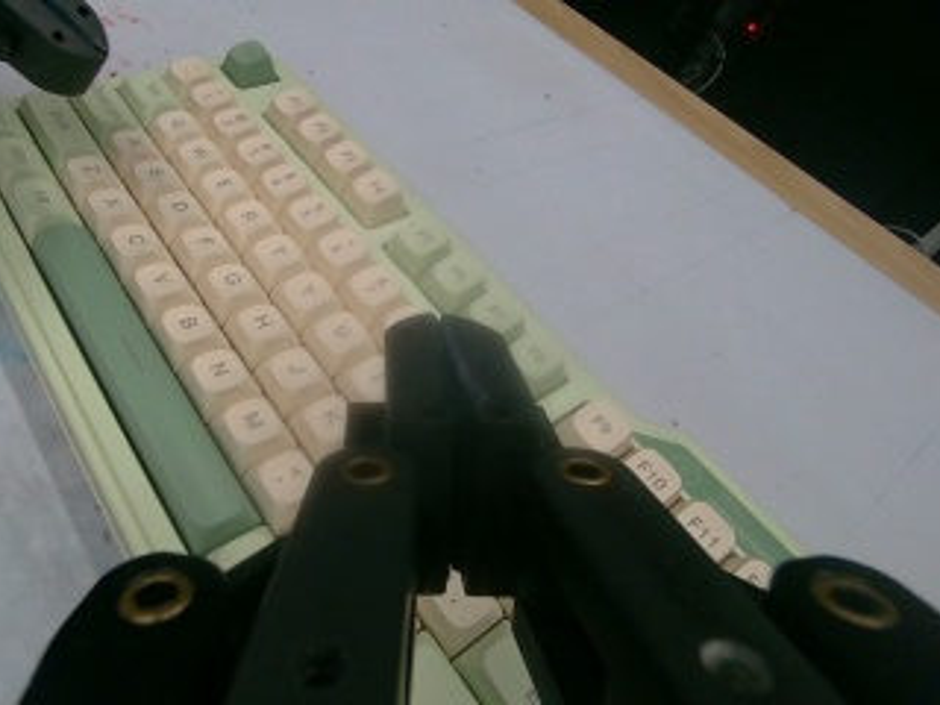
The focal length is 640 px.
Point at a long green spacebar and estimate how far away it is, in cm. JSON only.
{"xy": [198, 492], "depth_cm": 15.6}
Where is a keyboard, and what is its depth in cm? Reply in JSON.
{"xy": [212, 242], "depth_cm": 20.6}
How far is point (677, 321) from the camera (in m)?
0.281
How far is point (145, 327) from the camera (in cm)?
19.0
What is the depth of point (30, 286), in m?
0.191
